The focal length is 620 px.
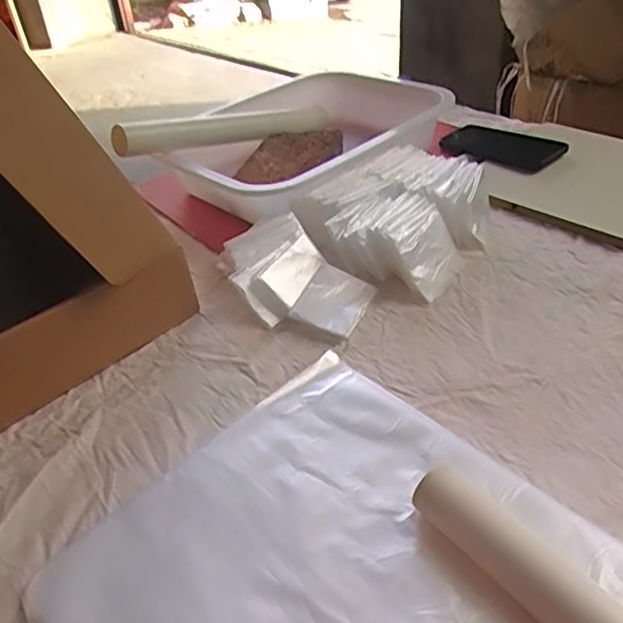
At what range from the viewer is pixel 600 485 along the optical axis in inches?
17.82

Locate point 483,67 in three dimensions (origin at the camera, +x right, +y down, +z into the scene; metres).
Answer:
(0.528, -0.750, 1.895)

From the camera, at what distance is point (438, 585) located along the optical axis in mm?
395

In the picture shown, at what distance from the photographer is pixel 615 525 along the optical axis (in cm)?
42.7

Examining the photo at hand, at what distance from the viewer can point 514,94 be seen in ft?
5.432

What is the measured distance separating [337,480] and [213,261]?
13.71 inches

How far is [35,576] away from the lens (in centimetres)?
43.1

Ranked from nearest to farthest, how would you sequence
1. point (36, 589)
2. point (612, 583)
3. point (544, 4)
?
point (612, 583)
point (36, 589)
point (544, 4)

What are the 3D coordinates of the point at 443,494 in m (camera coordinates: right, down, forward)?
(0.089, 0.123, 0.414)

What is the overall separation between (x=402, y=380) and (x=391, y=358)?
31mm

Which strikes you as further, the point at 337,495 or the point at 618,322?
the point at 618,322

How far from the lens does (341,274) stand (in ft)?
2.108

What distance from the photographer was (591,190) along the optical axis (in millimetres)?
759

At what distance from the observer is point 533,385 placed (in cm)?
53.0

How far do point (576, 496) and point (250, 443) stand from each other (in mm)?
247

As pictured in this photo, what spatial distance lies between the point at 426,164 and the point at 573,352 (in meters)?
0.297

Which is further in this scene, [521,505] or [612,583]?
[521,505]

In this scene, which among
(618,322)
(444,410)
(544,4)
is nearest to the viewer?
(444,410)

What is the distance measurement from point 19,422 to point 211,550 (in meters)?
0.236

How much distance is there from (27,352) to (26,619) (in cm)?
21.2

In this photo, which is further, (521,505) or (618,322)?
(618,322)

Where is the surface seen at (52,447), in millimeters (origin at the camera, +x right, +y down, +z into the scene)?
(-221, 116, 526)

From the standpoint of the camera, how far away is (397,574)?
0.406 m
